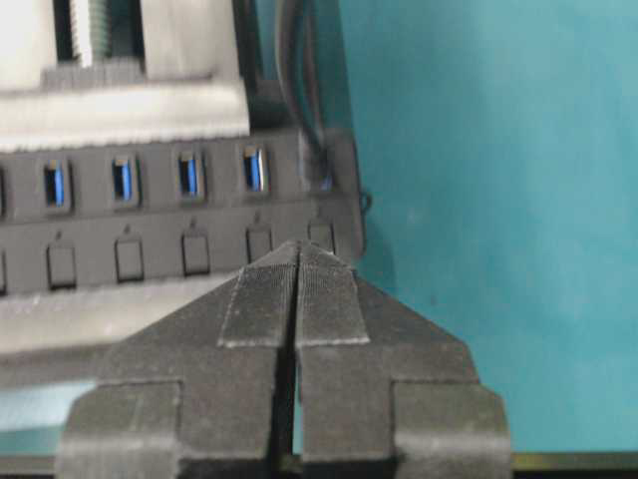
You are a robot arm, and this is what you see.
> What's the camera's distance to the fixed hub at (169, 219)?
0.207 m
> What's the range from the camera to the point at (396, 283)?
0.271 m
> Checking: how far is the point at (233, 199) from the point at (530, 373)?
0.151 m
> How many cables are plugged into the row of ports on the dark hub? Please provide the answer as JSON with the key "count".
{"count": 1}
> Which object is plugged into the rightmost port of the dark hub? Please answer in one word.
Cable
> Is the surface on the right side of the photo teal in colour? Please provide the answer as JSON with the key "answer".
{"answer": "yes"}
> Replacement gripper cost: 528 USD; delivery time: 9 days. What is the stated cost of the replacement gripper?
The replacement gripper costs 528 USD.
